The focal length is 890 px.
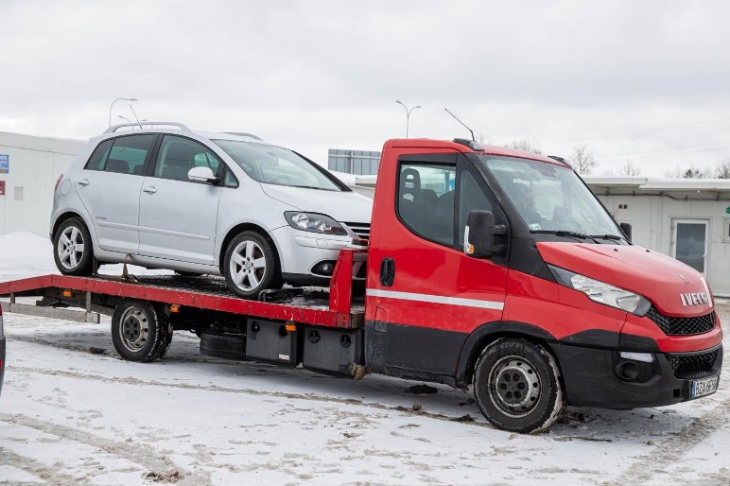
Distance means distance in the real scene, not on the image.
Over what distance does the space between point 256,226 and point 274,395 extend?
1604mm

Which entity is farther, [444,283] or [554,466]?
[444,283]

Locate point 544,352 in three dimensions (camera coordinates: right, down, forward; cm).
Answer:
(137, 84, 676)

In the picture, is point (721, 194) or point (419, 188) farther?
point (721, 194)

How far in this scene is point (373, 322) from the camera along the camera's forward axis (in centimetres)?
767

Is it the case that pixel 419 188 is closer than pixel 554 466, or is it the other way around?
pixel 554 466

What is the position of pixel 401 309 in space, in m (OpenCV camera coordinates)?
(0.31, 0.56, 7.50)

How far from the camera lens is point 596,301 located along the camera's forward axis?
655cm

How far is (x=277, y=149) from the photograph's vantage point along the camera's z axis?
384 inches

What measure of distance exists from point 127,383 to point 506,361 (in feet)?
12.1

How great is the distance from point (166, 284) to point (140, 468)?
4.62 meters

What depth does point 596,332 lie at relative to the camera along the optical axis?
653 centimetres

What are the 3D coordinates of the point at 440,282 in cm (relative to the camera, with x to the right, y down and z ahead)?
(61, 32, 724)

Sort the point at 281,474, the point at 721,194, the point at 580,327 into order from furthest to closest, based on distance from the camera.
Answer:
the point at 721,194, the point at 580,327, the point at 281,474

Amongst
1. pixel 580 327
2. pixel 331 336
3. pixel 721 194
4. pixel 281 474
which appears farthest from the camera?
pixel 721 194

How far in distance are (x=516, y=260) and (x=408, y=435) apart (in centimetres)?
158

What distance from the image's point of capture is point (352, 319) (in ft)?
25.4

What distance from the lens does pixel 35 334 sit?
11.9 m

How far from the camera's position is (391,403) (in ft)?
26.6

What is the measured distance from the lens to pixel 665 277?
262 inches

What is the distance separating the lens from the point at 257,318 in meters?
8.69

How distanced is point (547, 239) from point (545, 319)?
64cm

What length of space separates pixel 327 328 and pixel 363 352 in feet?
1.55
